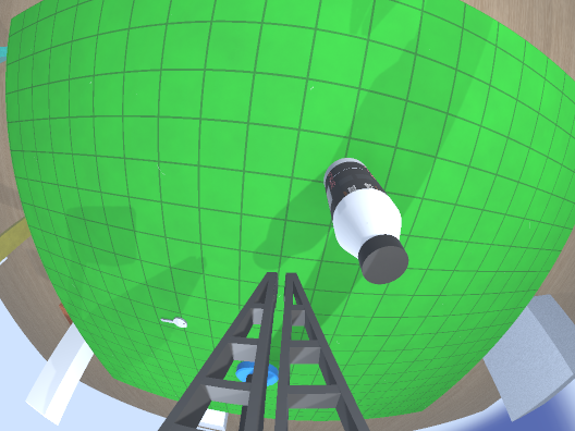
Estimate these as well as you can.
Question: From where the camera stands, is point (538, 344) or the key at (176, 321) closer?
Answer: key at (176, 321)

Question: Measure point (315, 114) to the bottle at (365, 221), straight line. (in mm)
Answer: 138

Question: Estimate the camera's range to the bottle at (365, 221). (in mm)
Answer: 162

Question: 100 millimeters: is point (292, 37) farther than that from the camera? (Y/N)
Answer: Y

